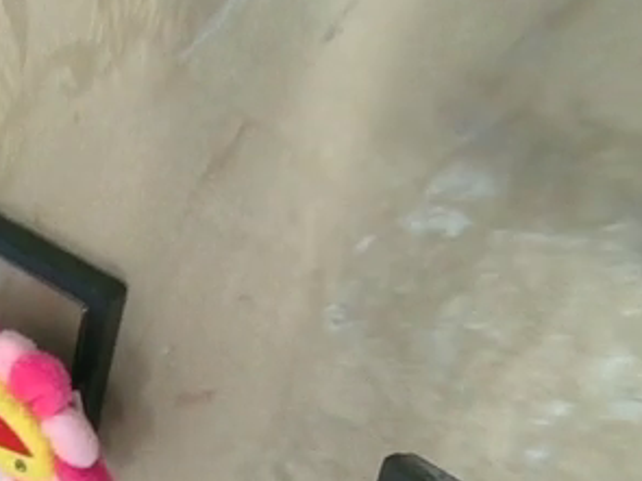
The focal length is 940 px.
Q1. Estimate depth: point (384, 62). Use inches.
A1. 8 inches

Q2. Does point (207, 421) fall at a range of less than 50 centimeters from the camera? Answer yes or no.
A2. yes

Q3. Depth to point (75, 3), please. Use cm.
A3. 22 centimeters

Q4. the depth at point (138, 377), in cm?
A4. 26 centimeters

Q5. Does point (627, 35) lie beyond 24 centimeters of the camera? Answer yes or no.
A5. no

